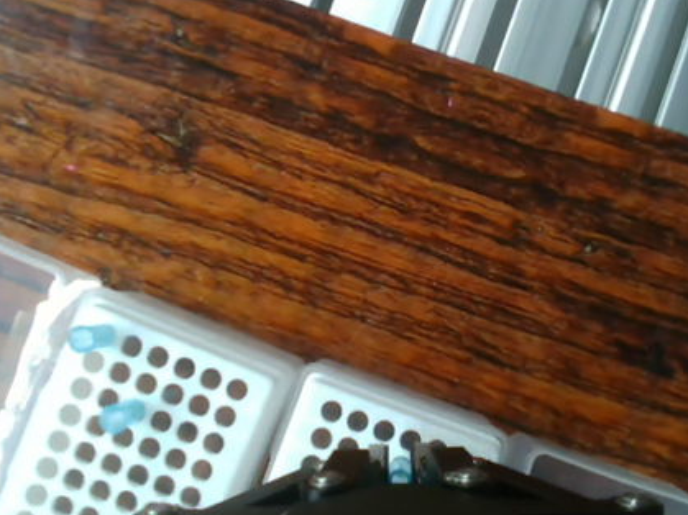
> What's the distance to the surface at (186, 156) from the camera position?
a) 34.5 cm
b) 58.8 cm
a
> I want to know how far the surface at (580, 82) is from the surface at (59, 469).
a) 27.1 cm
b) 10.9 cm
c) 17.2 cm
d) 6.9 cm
a
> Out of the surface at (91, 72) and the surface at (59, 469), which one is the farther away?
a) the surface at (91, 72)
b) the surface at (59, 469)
a
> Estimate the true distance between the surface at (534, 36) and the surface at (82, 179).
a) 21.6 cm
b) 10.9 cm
a
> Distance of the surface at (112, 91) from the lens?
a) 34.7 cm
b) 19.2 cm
a
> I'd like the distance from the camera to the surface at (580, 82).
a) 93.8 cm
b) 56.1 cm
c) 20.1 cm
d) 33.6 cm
d
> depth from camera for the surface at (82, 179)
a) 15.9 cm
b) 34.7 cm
b
